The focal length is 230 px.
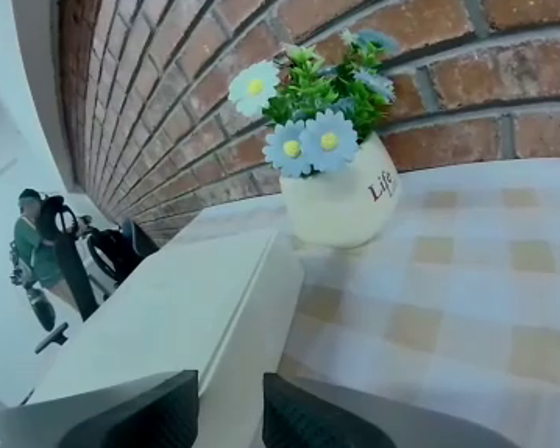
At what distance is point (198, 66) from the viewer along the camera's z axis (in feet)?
1.09

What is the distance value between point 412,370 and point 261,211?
1.097ft

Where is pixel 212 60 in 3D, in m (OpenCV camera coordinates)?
(-0.090, -0.247, 0.314)

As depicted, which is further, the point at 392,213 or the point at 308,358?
the point at 392,213

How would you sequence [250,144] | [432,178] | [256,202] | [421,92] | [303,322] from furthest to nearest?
[256,202] > [250,144] > [432,178] > [421,92] > [303,322]

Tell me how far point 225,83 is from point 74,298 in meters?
0.82

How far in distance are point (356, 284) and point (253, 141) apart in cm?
28.6

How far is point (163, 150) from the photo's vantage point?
56.1cm

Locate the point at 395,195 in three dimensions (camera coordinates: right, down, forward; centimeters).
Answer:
(11.6, -3.0, 23.5)

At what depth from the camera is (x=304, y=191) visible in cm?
22.0

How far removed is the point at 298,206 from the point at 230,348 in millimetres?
154

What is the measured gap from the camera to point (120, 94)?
0.49 metres

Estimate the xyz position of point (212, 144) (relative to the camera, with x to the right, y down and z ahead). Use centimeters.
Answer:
(-12.5, -15.7, 44.0)

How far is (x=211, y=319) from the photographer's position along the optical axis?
0.423ft

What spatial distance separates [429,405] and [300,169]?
155mm

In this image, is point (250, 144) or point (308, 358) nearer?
point (308, 358)

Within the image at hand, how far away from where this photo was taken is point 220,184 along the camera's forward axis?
0.52 metres

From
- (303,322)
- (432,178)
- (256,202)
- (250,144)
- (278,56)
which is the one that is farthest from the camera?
(256,202)

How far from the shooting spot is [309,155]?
15.0 centimetres

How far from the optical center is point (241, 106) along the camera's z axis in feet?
0.49

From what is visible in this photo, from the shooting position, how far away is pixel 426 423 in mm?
87

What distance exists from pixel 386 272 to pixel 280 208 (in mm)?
225
